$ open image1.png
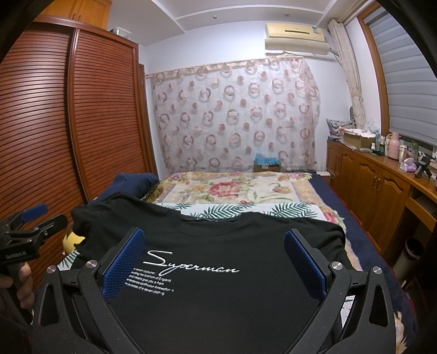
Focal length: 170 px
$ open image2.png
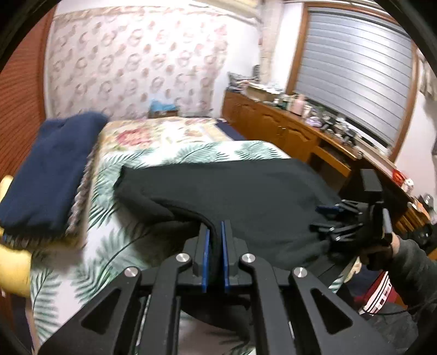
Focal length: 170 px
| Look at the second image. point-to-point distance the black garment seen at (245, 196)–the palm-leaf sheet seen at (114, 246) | 0.8 ft. |
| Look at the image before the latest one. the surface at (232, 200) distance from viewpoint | 3.7 ft. |
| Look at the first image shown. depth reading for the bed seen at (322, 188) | 3.6 ft. |
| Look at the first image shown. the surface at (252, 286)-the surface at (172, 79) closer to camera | The surface at (252, 286). |
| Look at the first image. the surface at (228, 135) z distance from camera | 7.0 ft. |
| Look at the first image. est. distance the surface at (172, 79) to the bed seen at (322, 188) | 7.2 ft. |
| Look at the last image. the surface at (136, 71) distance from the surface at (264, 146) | 5.9 ft. |
